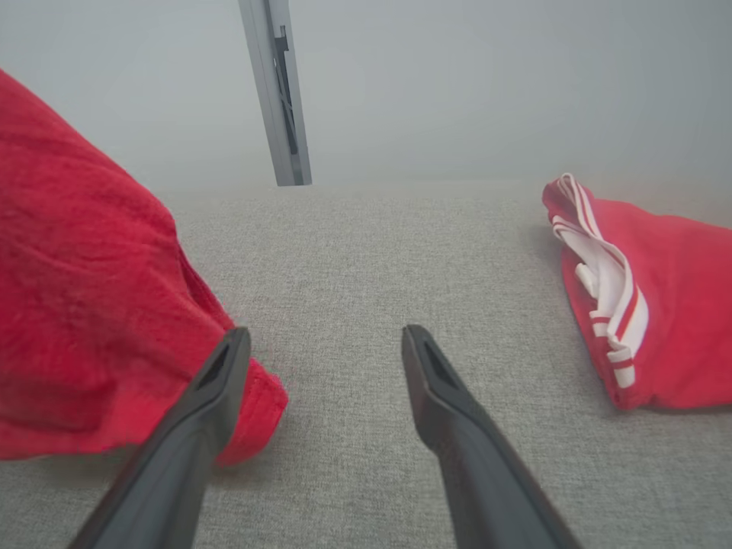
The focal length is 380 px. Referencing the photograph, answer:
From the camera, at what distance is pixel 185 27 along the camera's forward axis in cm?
60.3

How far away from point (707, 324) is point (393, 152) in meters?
0.58

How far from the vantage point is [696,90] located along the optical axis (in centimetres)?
60.8

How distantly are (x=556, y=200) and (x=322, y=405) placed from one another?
0.734ft

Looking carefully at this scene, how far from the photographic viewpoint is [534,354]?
220mm

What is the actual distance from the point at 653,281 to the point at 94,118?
0.89 meters

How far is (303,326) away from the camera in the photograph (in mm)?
239

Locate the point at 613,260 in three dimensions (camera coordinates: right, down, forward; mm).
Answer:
(140, -7, 231)

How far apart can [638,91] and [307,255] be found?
605 millimetres

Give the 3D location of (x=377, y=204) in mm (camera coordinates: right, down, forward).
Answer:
(11, -69, 389)

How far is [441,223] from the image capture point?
347 mm

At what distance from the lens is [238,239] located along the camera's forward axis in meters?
0.33

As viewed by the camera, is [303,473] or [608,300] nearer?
[303,473]

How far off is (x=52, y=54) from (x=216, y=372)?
0.87 m

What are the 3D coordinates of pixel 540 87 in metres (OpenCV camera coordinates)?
(0.264, -0.286, 0.629)

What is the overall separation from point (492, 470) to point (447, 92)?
2.212 feet

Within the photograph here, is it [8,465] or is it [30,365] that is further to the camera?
[8,465]

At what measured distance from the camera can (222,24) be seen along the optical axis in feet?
1.97

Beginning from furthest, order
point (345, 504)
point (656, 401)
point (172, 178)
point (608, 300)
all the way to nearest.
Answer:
point (172, 178) > point (608, 300) > point (656, 401) > point (345, 504)

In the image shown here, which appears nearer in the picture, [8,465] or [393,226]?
[8,465]

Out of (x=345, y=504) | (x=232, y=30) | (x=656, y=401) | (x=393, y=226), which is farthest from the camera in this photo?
(x=232, y=30)

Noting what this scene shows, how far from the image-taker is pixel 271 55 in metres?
0.63

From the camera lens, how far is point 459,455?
7.0cm
